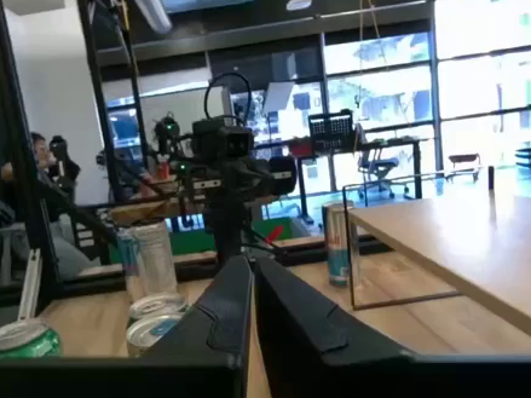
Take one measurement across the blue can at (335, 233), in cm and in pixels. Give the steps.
Real size: about 13.9 cm
Edge pixels: (333, 202), (339, 285)
Size in the image = sqrt((339 - 333)^2 + (285 - 202)^2) = 83 px
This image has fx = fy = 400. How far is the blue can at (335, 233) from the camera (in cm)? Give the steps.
Distance from the camera = focal length * real size / size in the image = 400 * 13.9 / 83 = 67.0 cm
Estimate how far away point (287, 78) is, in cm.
432.6
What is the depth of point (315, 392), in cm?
6.1
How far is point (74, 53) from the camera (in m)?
3.37
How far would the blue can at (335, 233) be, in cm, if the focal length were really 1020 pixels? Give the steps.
Distance from the camera = focal length * real size / size in the image = 1020 * 13.9 / 83 = 170.8 cm
